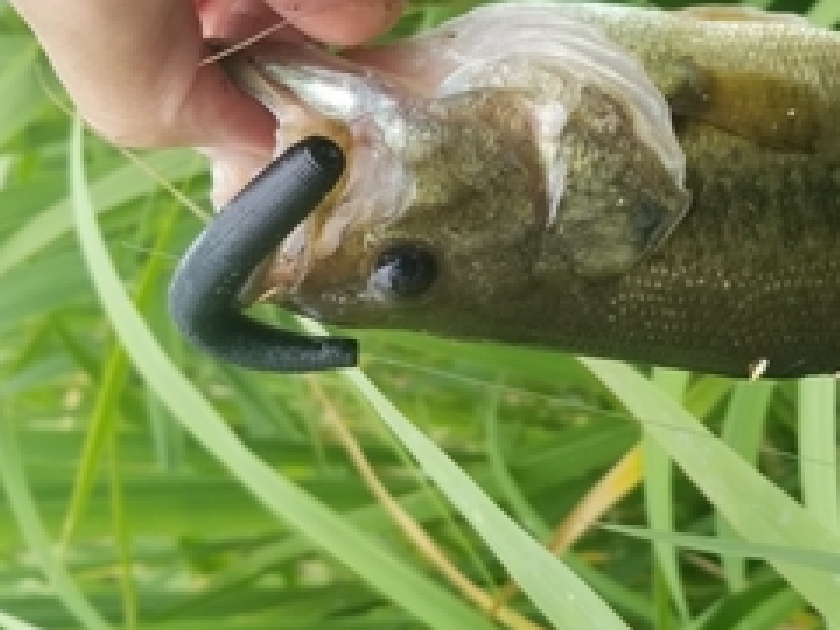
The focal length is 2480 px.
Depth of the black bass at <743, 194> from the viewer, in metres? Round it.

0.45 metres

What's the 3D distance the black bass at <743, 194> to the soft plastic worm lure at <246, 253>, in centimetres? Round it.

10 centimetres

